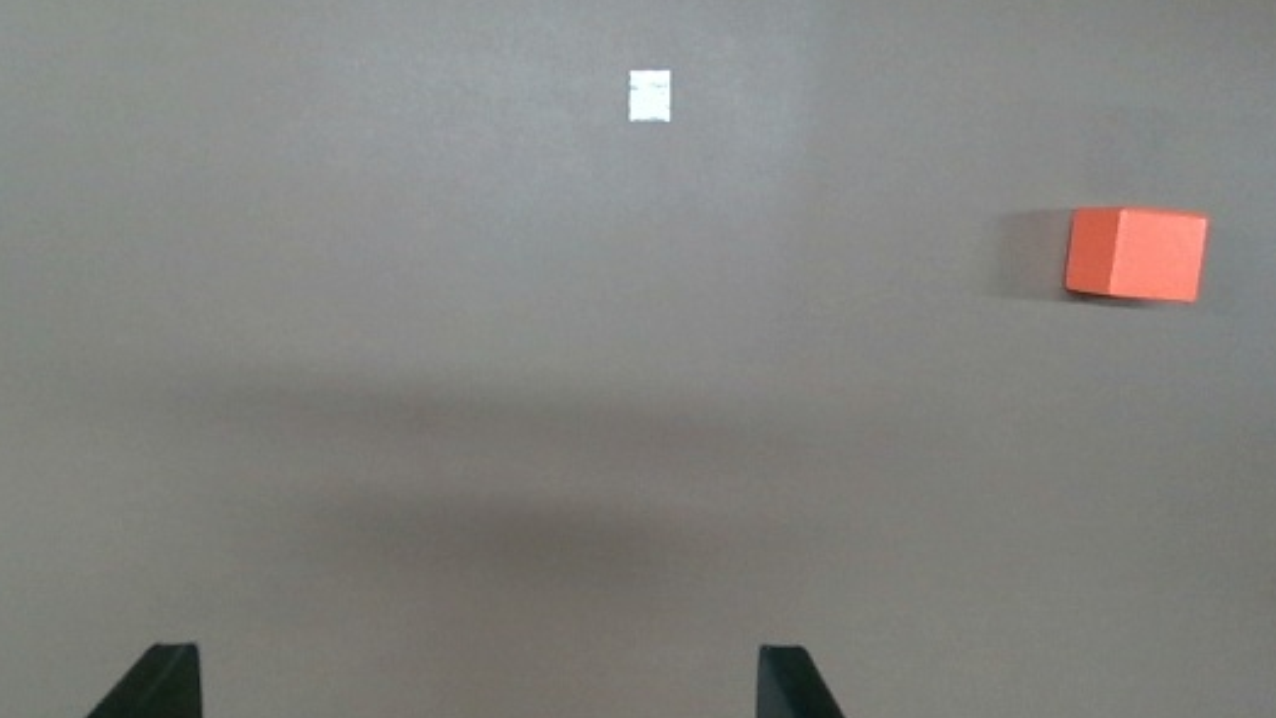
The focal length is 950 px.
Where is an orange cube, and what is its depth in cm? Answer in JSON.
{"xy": [1131, 251], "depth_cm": 51.7}
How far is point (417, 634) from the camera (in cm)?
59.0
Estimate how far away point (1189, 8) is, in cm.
55.1
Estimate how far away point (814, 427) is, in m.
0.577
